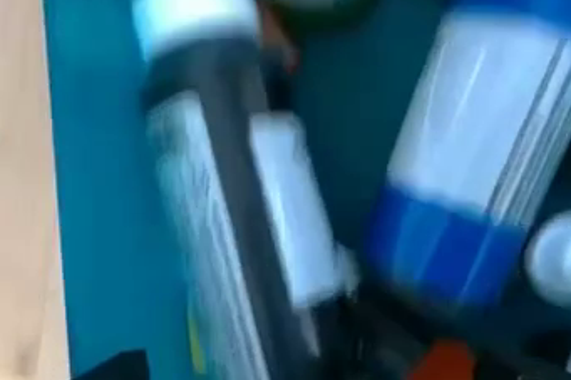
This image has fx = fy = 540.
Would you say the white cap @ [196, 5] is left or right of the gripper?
Left.
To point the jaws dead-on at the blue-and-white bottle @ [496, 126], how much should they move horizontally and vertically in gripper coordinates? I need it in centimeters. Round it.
4 cm right, 4 cm up.
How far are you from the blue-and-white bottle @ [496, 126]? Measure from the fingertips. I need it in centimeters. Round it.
6 cm.
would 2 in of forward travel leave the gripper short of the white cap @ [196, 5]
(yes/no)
No.
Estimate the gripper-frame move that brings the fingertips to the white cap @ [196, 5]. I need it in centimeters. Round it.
2 cm left, 7 cm up, 3 cm forward.
